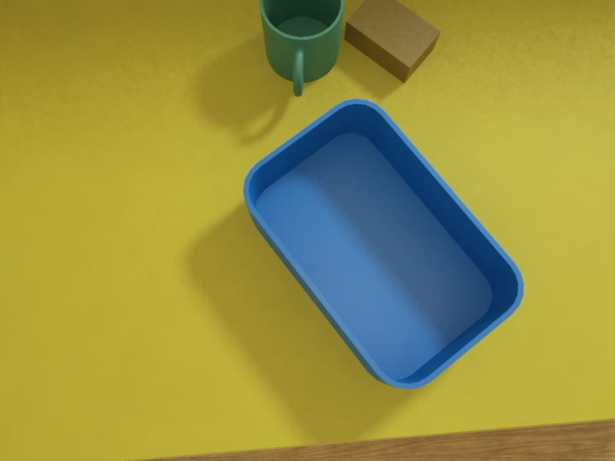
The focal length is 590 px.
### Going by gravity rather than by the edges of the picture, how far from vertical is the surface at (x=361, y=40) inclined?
0°

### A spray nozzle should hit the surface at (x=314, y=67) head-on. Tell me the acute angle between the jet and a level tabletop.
0°

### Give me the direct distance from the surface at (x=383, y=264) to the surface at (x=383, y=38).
24.6 cm

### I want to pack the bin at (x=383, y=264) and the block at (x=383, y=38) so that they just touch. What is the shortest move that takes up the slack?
7.5 cm

